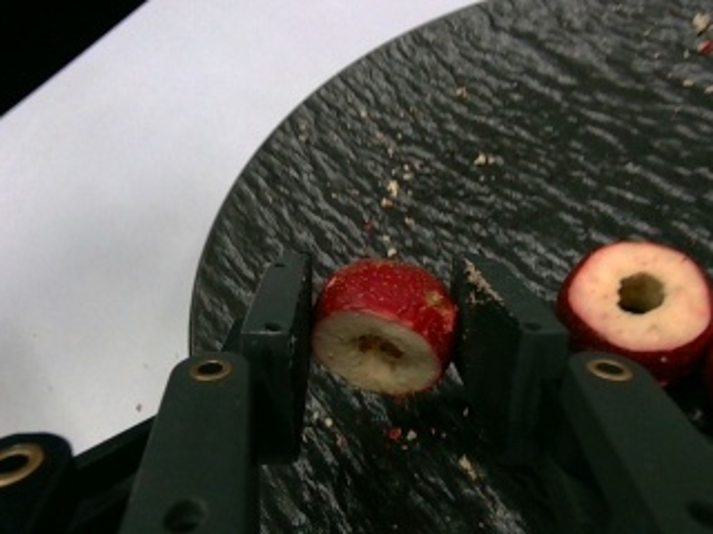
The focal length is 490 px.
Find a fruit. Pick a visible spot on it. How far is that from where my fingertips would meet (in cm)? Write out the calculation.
Where the fingertips would meet: pixel (387, 295), depth ≈ 11.2 cm
Fruit: pixel (386, 314), depth ≈ 8.5 cm
Forward = object depth − fingertip depth = 8.5 − 11.2 = -2.7 cm
Right of the fingertips ≈ -0.2 cm
Down from the fingertips ≈ 0.2 cm
Straight-line distance = √(forward² + right² + down²) = √((-2.7)² + (-0.2)² + 0.2²) = 2.7 cm
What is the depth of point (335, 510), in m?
0.11
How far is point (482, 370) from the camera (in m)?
0.09
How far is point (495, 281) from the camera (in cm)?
8.6
